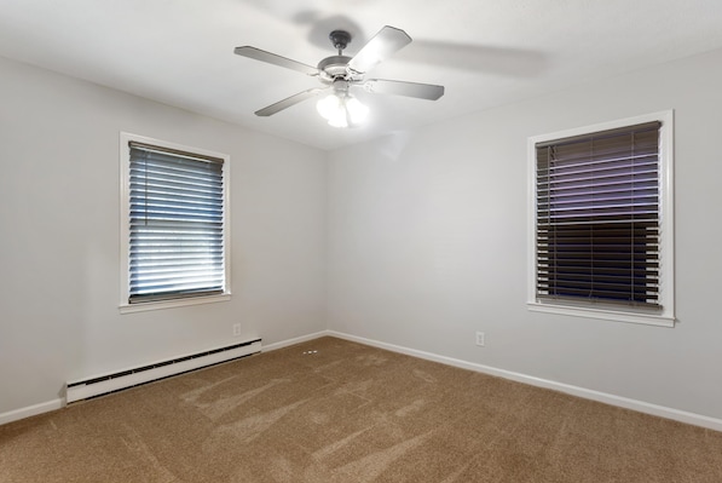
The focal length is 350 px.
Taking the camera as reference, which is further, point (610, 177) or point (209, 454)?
point (610, 177)

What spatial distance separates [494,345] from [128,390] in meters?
3.22

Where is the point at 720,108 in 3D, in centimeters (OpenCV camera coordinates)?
(240, -89, 229)

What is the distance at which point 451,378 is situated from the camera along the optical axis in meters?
3.21

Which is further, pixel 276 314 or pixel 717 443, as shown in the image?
pixel 276 314

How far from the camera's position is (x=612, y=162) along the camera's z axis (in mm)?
2676

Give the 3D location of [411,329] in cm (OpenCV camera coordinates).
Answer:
(57, 99, 390)

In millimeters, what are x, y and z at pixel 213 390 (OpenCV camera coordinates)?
(-1242, 1254, 2976)

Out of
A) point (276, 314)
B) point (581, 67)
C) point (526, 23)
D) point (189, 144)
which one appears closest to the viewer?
point (526, 23)

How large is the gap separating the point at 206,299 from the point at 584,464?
10.8 feet

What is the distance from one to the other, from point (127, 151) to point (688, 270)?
4419mm

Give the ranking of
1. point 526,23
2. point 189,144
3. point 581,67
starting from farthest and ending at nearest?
point 189,144
point 581,67
point 526,23

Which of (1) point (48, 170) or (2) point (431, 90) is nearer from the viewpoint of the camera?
(2) point (431, 90)

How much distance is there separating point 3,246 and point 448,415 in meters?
3.34

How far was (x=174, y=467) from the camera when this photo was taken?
197cm

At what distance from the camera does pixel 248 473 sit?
6.30 ft

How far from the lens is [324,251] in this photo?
4.78 m

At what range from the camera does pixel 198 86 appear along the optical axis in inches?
113

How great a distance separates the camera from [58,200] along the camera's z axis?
268 centimetres

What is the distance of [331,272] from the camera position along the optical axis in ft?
15.6

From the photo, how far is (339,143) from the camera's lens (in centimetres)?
445

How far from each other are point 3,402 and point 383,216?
3.53 metres

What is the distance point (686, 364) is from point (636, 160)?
4.89ft
